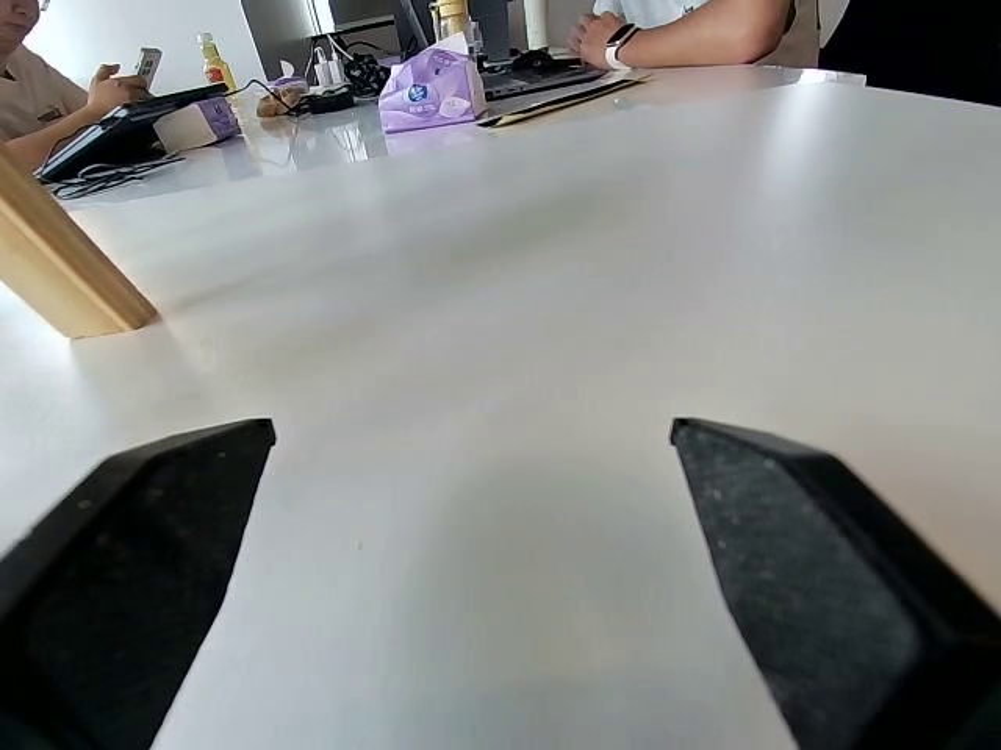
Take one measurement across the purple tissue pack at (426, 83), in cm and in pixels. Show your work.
True size ≈ 11.5 cm
Edges: (384, 91), (478, 75)
Size in pixels = sqrt((478 - 384)^2 + (91 - 75)^2) = 95 px
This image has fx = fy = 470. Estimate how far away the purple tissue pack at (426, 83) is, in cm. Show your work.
Distance from the camera = focal length * true size / size in pixels = 470 * 11.5 / 95 = 56.9 cm
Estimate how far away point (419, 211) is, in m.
0.30
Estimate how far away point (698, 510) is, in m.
0.09
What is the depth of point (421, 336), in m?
0.18
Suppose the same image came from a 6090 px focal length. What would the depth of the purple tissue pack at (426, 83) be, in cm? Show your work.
Distance from the camera = focal length * true size / size in pixels = 6090 * 11.5 / 95 = 737.2 cm
